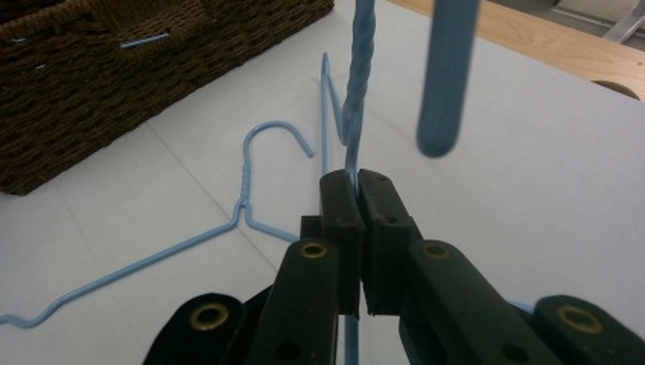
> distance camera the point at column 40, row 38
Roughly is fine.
23 cm.
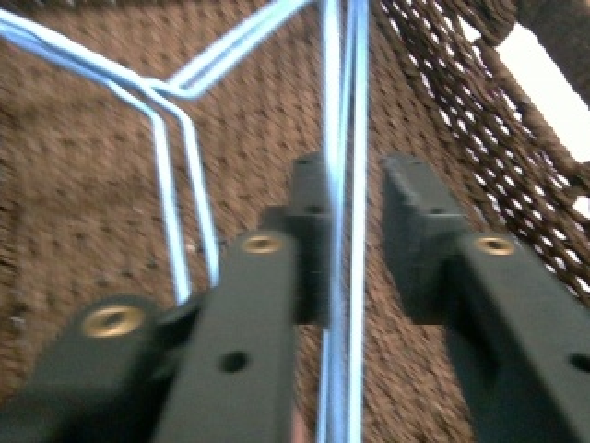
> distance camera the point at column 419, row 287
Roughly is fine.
9 cm.
